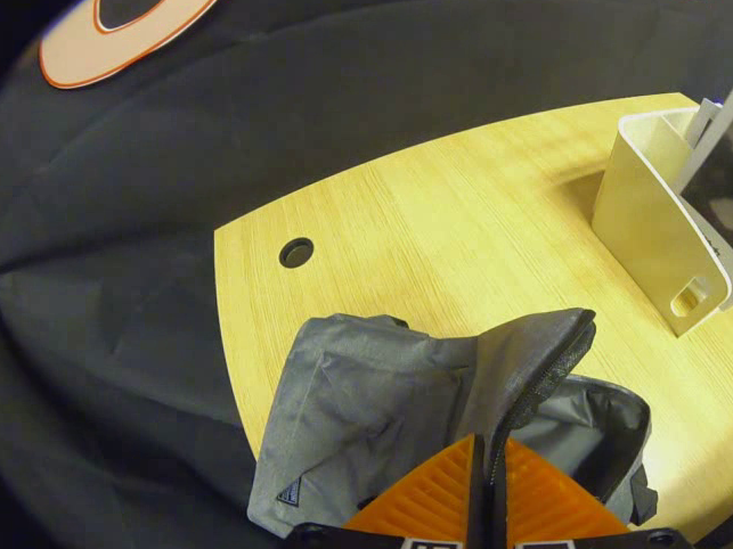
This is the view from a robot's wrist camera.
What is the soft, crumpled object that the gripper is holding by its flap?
It looks like a fabric bag or pouch.
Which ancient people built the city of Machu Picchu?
The Inca built Machu Picchu in the 15th century.
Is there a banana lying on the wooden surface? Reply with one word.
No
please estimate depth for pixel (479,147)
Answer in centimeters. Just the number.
59.9
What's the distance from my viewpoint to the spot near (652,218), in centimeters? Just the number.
30.7
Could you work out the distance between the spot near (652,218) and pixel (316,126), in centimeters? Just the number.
49.1
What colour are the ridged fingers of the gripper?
Bright orange.
